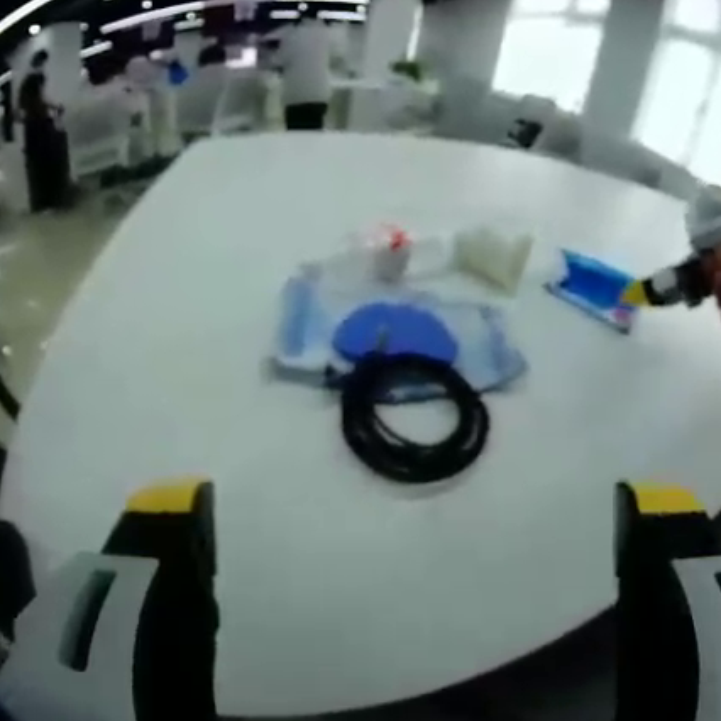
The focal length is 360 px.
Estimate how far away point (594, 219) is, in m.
0.728
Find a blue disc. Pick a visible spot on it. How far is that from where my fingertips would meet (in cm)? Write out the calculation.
Where the fingertips would meet: pixel (403, 476), depth ≈ 12.4 cm
Blue disc: pixel (386, 329), depth ≈ 31.6 cm
Ahead = object depth - fingertip depth = 31.6 - 12.4 = 19.2 cm
Right of the fingertips ≈ -1.8 cm
Down from the fingertips ≈ -5.8 cm
Distance = √(ahead² + right² + down²) = √(19.2² + (-1.8)² + (-5.8)²) = 20.1 cm
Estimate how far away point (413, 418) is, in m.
0.269
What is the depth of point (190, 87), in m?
1.535
